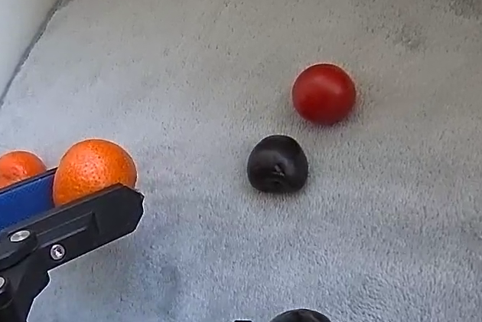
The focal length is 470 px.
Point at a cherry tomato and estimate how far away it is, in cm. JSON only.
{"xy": [324, 92], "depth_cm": 17.7}
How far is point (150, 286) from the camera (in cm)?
19.8
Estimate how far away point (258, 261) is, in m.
0.18
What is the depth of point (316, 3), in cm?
21.2
